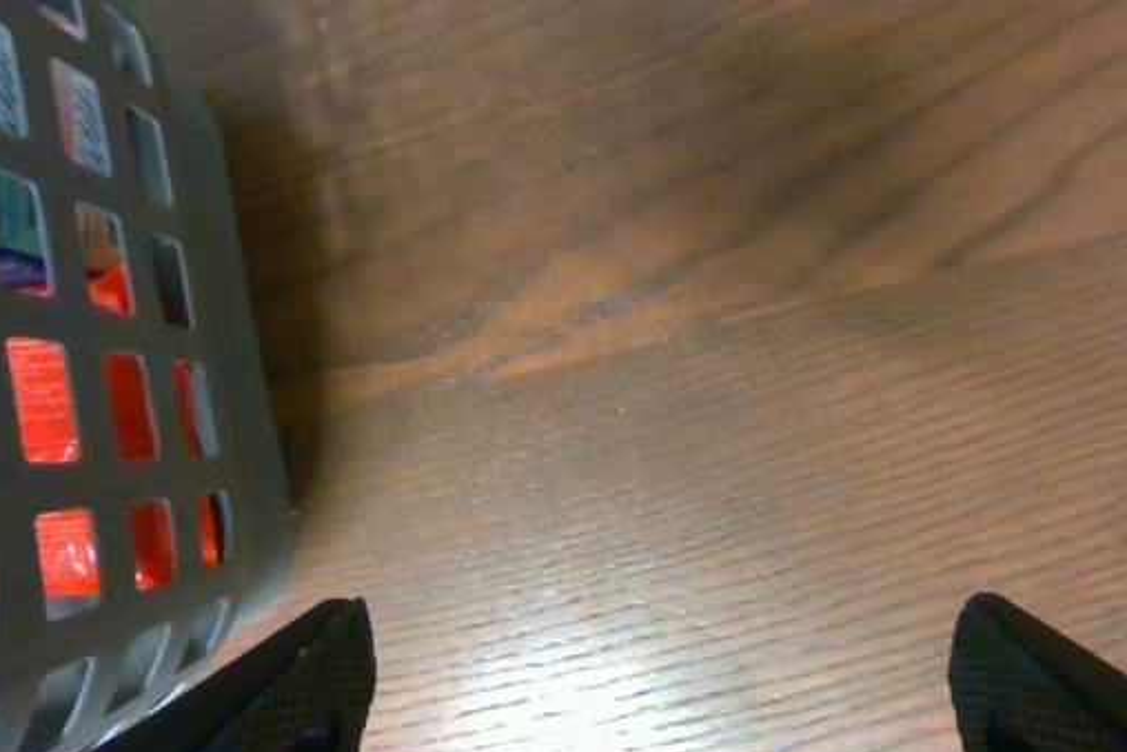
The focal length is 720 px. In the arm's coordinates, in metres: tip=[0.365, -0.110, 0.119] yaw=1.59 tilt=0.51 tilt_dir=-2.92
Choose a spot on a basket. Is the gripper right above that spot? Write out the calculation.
Basket: at (123, 489)
Where the gripper would land: (708, 537)
Error right in the image ~ -0.127 m
Error up in the image ~ 0.017 m
Image right, in the arm's axes = (cos(yaw), sin(yaw)) = (cos(1.59), sin(1.59)) = (-0.019, 1.000)
Image up, in the arm's axes = (-sin(yaw), cos(yaw)) = (-1.000, -0.019)
Move = error right * image right + error up * image up = -0.127 * (-0.019, 1.000) + 0.017 * (-1.000, -0.019) = (-0.015, -0.127) m
Target = tip + move = (0.365, -0.110) + (-0.015, -0.127) = (0.350, -0.237) m
Length of the move = sqrt((-0.015)**2 + (-0.127)**2) = 0.128 m
Lined up (within 0.02 m)? 0.128 >= 0.02, so no
